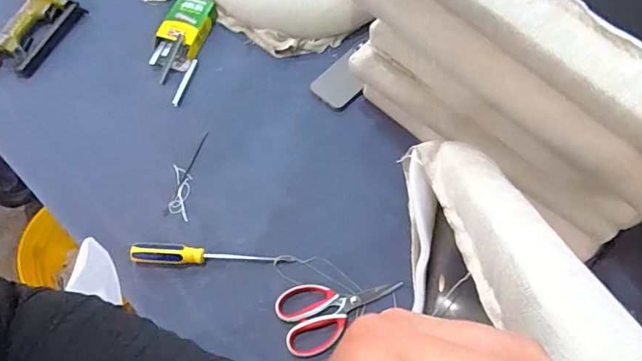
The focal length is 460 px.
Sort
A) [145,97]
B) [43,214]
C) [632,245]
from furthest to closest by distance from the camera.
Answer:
[43,214], [145,97], [632,245]

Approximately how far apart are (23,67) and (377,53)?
68.6cm

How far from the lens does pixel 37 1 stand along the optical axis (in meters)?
0.943

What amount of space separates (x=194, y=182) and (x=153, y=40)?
318 millimetres

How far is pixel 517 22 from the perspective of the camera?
43.3cm

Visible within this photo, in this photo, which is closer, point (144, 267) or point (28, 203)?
point (144, 267)

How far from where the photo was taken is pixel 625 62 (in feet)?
1.320

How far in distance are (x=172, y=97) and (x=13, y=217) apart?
113.7cm

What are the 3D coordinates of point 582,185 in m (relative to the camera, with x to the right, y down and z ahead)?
(0.342, 0.006, 0.604)

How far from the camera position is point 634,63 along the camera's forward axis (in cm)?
40.1

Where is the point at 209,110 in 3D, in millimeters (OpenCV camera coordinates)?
(-206, -130, 857)

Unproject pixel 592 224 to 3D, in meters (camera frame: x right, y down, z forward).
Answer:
(0.364, 0.059, 0.619)

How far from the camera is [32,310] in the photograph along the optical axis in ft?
1.014

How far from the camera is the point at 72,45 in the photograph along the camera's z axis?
911 millimetres

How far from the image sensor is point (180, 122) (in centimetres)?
85.7

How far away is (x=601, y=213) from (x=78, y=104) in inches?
35.58

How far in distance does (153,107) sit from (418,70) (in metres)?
0.500

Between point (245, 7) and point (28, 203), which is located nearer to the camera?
point (245, 7)

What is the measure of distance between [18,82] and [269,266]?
2.056 feet

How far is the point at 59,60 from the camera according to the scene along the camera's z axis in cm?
90.6

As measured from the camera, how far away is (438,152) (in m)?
0.521

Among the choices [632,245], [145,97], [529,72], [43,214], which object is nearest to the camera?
[529,72]

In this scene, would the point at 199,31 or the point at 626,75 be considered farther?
the point at 199,31
